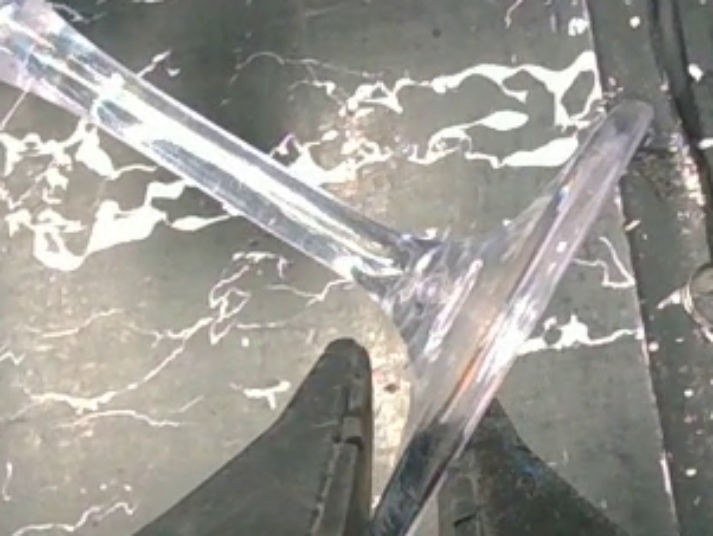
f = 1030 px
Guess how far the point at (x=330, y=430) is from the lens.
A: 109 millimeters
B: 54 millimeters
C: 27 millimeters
A

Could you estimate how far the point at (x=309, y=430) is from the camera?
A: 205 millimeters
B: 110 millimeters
B

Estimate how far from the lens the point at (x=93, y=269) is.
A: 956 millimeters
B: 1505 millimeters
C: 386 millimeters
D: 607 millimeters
C

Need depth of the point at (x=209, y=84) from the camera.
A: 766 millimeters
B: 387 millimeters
B

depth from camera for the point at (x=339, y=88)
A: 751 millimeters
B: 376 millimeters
B

